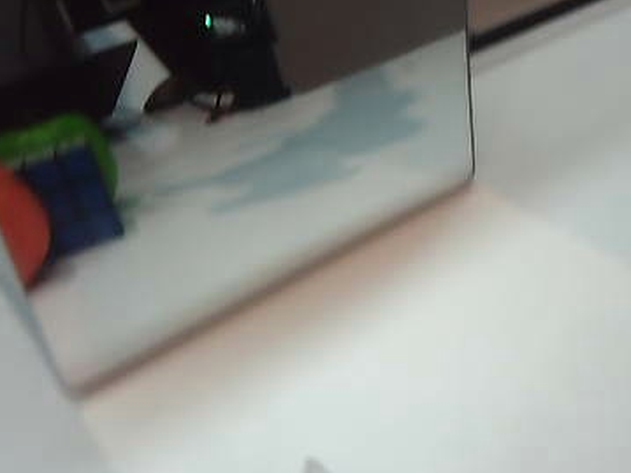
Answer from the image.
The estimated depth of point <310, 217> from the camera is 31.6 cm.
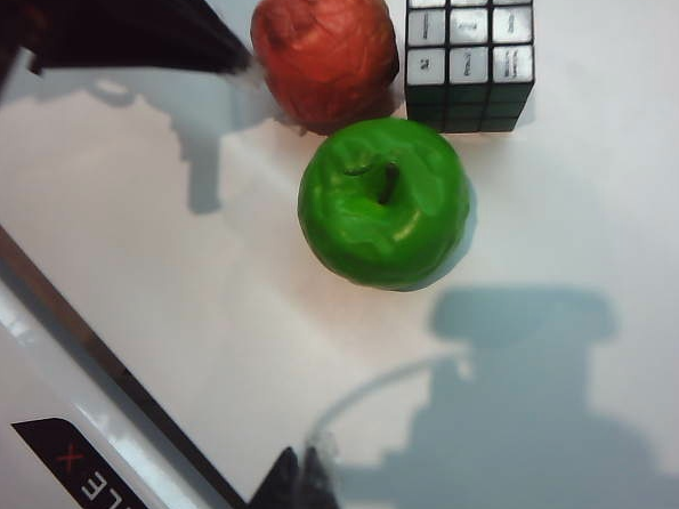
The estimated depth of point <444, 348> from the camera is 27.1 cm.
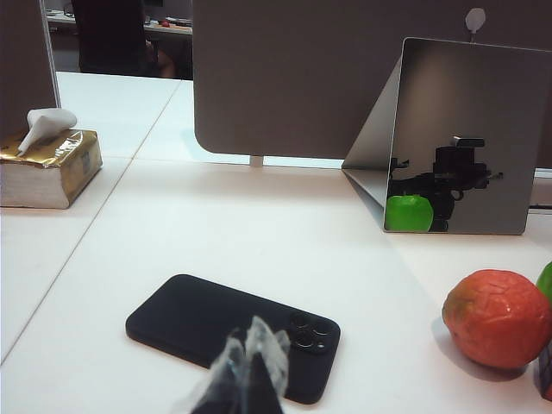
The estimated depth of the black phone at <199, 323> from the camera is 31.3 cm.
